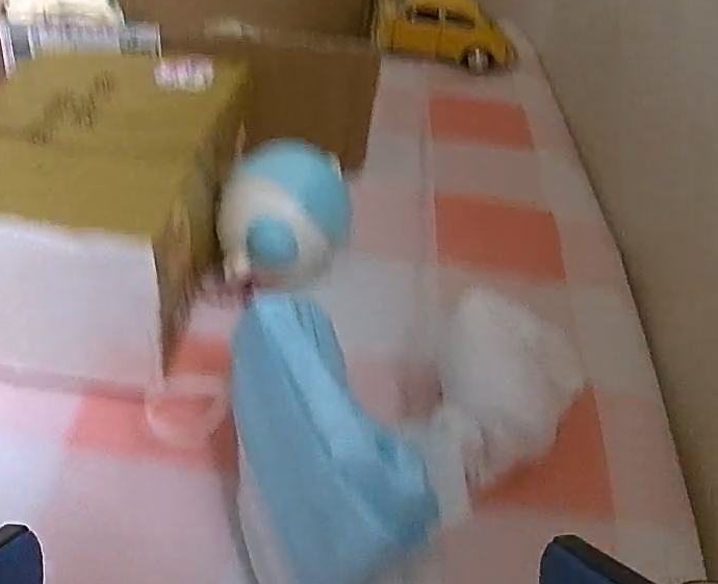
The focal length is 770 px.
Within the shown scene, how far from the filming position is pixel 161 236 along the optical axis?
206mm

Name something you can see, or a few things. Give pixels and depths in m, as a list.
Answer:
- yellow toy car [446,30]: 0.468 m
- cardboard box [290,82]: 0.317 m
- pink-and-white checked worktop [488,238]: 0.324 m
- gold packet [72,166]: 0.220 m

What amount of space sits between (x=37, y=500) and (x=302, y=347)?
0.09 meters

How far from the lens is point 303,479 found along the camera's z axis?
170mm

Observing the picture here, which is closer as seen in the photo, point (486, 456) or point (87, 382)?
point (486, 456)

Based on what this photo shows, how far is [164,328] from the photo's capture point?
0.717ft

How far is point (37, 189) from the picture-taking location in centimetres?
20.9

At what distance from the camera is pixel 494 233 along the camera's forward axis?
0.33 metres

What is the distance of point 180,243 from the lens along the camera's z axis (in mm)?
227

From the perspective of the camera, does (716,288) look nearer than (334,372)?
No

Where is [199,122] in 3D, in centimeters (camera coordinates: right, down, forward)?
(-5.2, -5.7, 25.1)

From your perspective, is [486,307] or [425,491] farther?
[486,307]

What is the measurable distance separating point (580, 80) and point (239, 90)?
0.23 m

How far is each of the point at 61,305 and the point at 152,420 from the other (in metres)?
0.04

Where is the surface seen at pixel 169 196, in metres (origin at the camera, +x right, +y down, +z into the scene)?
(-0.054, -0.028, 0.217)

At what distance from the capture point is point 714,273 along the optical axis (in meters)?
0.25

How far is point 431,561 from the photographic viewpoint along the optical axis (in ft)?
0.65

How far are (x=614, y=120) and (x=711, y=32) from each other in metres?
0.10
